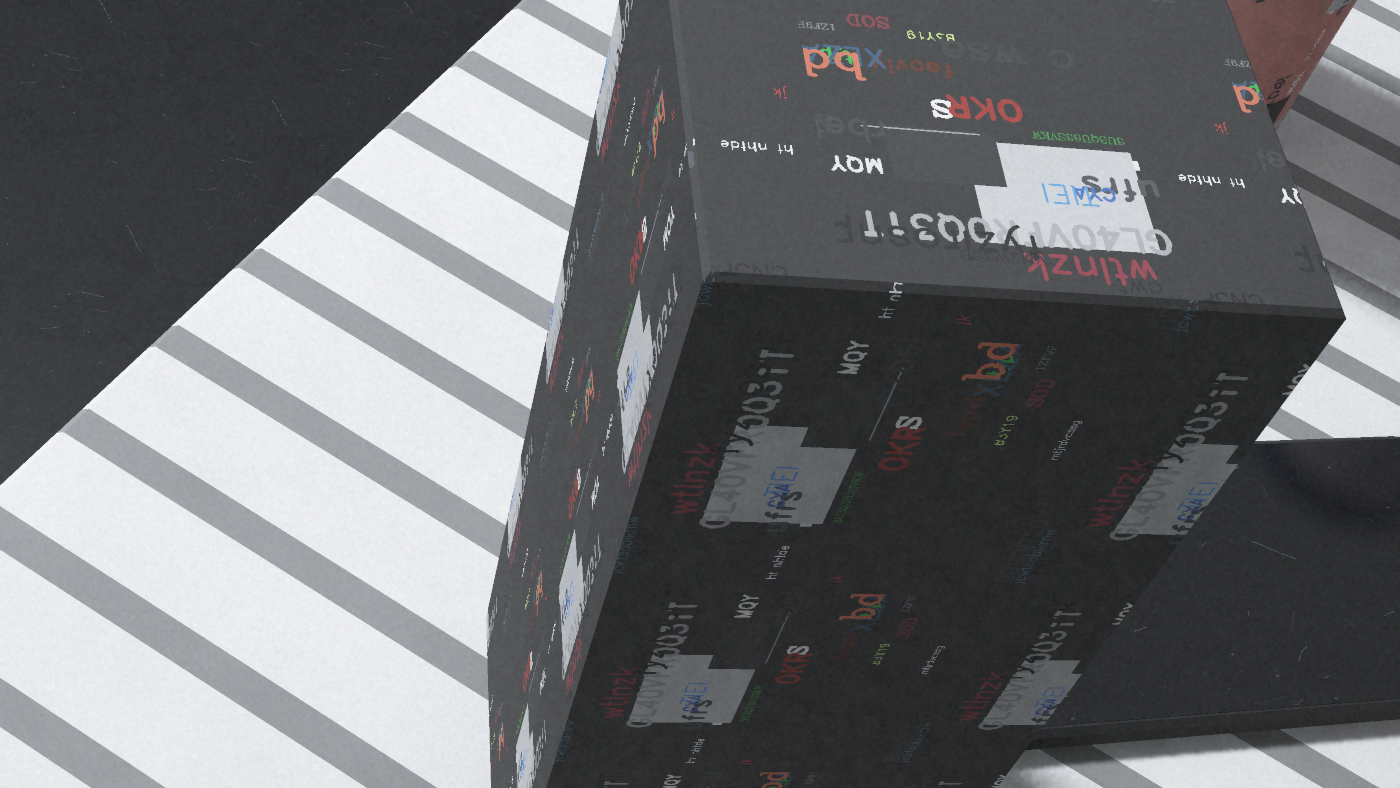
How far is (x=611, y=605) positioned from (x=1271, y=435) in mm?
267

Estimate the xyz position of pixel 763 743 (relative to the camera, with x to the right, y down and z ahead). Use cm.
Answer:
(1.0, 5.4, 29.0)

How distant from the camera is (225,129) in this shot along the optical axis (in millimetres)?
1723

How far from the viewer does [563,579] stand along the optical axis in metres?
0.29

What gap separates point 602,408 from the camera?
0.847ft

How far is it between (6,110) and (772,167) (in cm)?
162.0

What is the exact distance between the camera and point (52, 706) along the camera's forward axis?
36.3 cm

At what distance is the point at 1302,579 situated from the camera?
17.02 inches

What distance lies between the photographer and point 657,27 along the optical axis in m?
0.23

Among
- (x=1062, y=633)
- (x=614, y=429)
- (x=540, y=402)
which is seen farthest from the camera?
(x=540, y=402)

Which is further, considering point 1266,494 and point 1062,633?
point 1266,494

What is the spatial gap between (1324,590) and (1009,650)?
7.38 inches

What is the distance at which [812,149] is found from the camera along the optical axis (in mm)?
212

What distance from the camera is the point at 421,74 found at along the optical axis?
1.81 metres

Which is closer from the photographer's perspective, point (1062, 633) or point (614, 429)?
point (614, 429)

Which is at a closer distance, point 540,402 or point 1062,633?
point 1062,633

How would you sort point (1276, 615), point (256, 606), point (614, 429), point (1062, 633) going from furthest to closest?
1. point (1276, 615)
2. point (256, 606)
3. point (1062, 633)
4. point (614, 429)

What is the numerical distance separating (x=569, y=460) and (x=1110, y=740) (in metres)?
0.17

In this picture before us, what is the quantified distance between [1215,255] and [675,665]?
97 mm

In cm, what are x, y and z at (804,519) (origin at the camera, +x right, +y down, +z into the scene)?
(1.3, 1.6, 23.8)

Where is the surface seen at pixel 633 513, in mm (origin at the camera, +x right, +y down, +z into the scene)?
(-8, 15, 233)

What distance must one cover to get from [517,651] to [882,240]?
156mm

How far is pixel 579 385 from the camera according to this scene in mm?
280
